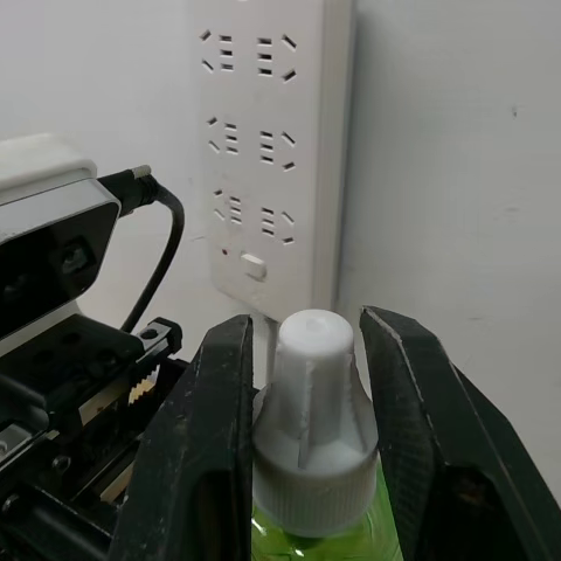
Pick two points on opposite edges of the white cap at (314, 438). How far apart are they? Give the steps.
Physical span ≈ 4.6 cm
Edges: (314, 310), (314, 537)
Apparent span = 537 - 310 = 227 px
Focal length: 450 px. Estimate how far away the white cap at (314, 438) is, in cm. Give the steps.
Distance from the camera = focal length * physical span / apparent span = 450 * 4.6 / 227 = 9.1 cm
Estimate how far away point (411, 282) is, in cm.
24.4
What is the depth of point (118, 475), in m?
0.142
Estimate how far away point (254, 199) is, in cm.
25.2
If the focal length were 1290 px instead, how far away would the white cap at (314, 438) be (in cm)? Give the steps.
Distance from the camera = focal length * physical span / apparent span = 1290 * 4.6 / 227 = 26.1 cm
